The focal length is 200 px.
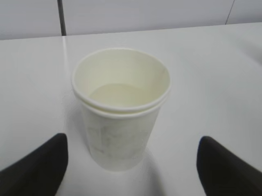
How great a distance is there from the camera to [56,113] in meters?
0.21

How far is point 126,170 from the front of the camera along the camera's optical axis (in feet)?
0.55

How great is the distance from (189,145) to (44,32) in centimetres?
31.3

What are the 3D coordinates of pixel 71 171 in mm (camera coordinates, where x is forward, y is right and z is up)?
(165, -48, -65)

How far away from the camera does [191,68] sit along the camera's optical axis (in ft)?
1.03

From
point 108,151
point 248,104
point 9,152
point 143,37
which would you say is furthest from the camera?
point 143,37

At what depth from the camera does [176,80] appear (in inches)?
11.19

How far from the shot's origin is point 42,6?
0.34 metres

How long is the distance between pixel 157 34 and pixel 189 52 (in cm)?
8.9

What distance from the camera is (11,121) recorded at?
7.89 inches

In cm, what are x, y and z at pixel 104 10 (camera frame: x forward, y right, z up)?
(37.7, -5.0, 15.0)

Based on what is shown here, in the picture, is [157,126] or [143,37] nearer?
[157,126]

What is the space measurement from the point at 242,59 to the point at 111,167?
30.5cm

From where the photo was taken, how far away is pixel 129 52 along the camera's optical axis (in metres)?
0.16

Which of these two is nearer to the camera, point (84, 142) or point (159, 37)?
point (84, 142)

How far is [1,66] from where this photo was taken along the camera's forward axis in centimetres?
27.4

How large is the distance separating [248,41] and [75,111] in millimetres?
383
